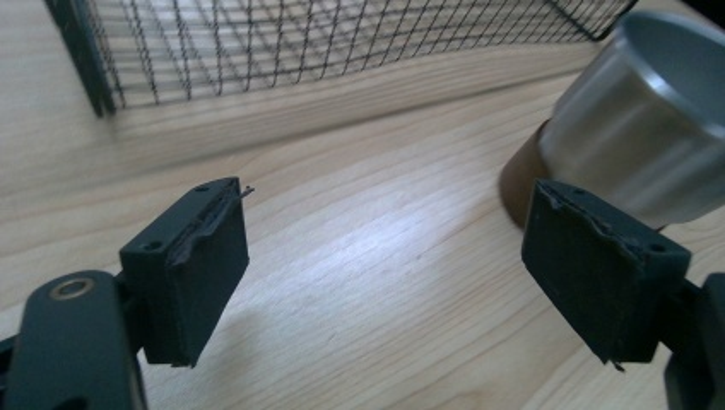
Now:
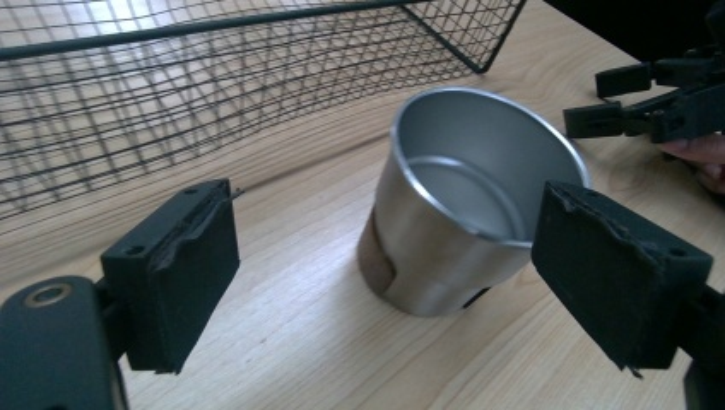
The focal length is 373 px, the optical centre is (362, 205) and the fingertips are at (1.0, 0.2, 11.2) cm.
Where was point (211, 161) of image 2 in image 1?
[348, 83]
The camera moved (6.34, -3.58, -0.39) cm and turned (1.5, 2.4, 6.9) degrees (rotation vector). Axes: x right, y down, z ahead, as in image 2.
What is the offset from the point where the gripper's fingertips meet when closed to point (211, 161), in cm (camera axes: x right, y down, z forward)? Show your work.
Same point in image 1: (348, 83)
Lens distortion: small
Without the rotation = (348, 83) rotated by (-1.5, -2.4, -6.9) degrees = (319, 97)
Parallax in x = 319 - 211 = 108 px
Pixels from centre = 319 - 362 = -43 px
Depth = (focal length * move right - pixels from centre * move ahead) / parallax = (373 * 6.34 - (-43) * (-0.39)) / 108 = (2364.82 - 16.77) / 108 = 2348.05 / 108 = 21.7 cm
Right of the camera = (x - centre x) * depth / focal length = (211 - 362) * 21.7 / 373 = -8.8 cm
Down from the camera = (y - centre y) * depth / focal length = (161 - 205) * 21.7 / 373 = -2.6 cm
From the fingertips = (right, down, depth) - fingertips = (-8.8, -2.6, 21.7) - (1.0, 0.2, 11.2) = (-9.8, -2.8, 10.5) cm
Between the fingers? no
